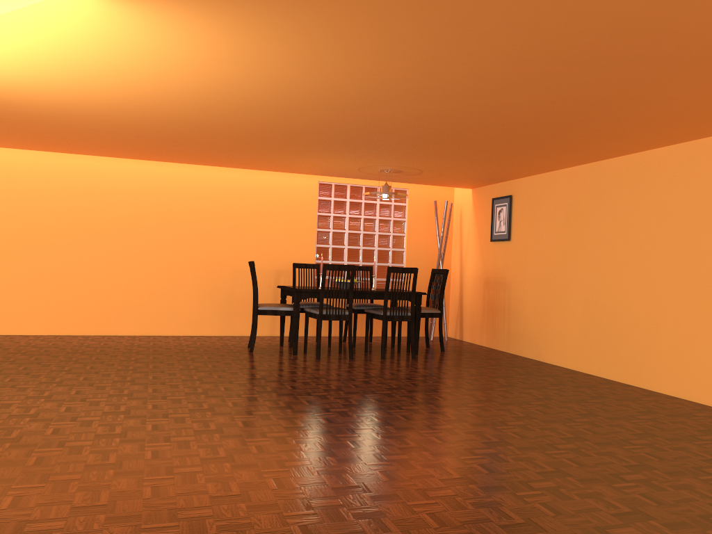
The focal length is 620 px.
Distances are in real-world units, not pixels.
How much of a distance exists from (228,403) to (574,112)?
2.55 m

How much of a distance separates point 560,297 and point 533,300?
15.5 inches

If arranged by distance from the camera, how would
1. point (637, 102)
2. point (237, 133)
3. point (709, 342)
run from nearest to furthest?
point (637, 102)
point (709, 342)
point (237, 133)

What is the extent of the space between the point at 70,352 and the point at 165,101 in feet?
7.96

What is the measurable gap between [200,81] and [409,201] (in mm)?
4222

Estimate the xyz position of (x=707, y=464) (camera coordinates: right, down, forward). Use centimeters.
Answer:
(151, 85, 265)

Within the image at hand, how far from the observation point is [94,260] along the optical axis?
241 inches

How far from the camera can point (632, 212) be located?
4.59m

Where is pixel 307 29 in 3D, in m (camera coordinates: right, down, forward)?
(-0.19, -0.94, 2.44)

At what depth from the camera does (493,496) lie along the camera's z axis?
2.16 m

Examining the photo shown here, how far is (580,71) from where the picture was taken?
280cm

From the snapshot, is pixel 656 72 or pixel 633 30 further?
pixel 656 72

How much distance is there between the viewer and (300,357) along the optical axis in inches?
206

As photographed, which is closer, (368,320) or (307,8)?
(307,8)

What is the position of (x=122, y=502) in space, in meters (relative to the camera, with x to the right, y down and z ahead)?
(-0.75, 0.75, 1.98)

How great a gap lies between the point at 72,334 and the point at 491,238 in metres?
4.33

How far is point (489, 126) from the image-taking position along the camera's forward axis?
12.9 feet

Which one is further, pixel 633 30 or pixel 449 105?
pixel 449 105

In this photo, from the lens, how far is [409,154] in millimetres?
5008

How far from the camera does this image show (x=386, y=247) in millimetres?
7086

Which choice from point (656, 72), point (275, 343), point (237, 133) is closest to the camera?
point (656, 72)

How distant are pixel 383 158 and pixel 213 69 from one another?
244 centimetres

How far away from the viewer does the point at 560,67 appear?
2.75m
